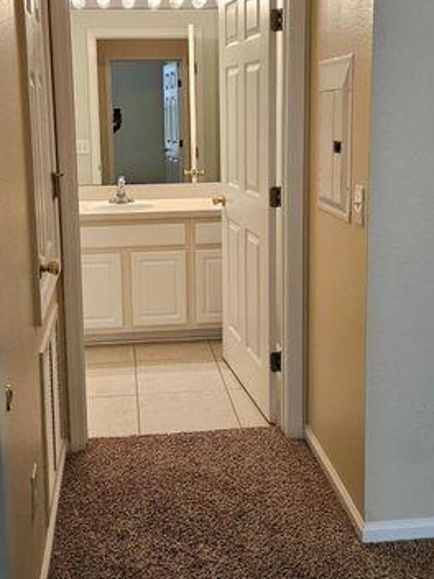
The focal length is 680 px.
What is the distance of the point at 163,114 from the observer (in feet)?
14.7

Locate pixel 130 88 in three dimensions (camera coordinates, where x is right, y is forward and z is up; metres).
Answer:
(-0.57, 4.39, 1.34)

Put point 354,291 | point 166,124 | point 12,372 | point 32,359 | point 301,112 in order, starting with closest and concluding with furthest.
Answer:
point 12,372
point 32,359
point 354,291
point 301,112
point 166,124

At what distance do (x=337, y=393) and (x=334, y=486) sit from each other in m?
0.36

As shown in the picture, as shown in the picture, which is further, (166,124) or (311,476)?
(166,124)

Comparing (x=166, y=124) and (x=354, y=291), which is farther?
(x=166, y=124)

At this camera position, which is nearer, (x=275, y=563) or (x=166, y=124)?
(x=275, y=563)

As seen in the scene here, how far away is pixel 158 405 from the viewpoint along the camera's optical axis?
136 inches

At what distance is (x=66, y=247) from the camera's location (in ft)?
9.13

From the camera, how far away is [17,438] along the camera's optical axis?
1.62 m

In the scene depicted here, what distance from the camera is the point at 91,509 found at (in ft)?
8.43

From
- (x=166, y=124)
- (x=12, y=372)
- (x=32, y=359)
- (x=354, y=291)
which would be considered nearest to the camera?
(x=12, y=372)

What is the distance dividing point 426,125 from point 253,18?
4.11 feet

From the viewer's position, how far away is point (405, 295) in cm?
220

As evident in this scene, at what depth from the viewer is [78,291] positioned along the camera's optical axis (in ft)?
9.36

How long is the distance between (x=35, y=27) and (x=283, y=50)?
3.41 ft

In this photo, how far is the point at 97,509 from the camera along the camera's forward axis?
2.57 meters

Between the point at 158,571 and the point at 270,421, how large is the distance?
3.64ft

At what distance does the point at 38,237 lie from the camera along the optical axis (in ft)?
6.95

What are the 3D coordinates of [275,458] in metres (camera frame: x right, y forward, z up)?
(0.24, 2.92, -0.69)

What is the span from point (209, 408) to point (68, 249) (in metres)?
1.12

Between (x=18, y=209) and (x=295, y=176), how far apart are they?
4.55 ft

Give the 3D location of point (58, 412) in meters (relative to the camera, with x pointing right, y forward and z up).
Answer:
(-0.61, 2.66, -0.46)
